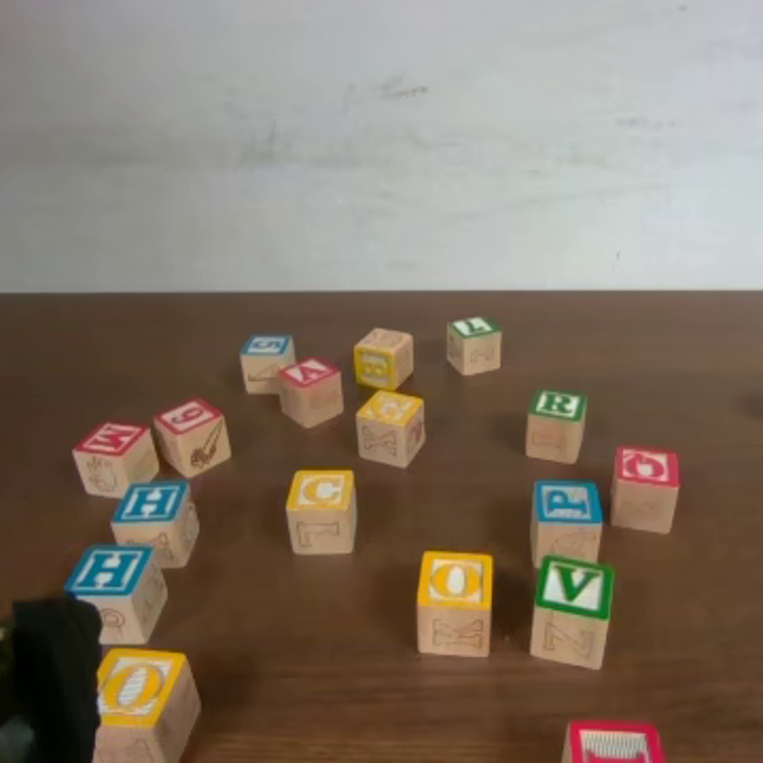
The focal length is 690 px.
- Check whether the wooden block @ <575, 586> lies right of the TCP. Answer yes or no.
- yes
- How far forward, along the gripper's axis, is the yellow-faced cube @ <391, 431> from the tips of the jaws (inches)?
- approx. 10.6 in
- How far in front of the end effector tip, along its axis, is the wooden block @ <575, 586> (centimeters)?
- approx. 14.7 cm
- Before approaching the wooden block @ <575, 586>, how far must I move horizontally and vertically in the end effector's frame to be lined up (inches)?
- 2.3 in to the right, then 5.0 in down
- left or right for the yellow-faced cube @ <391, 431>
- left
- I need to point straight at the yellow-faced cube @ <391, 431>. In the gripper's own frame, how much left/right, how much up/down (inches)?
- 1.0 in to the left, then 4.9 in down
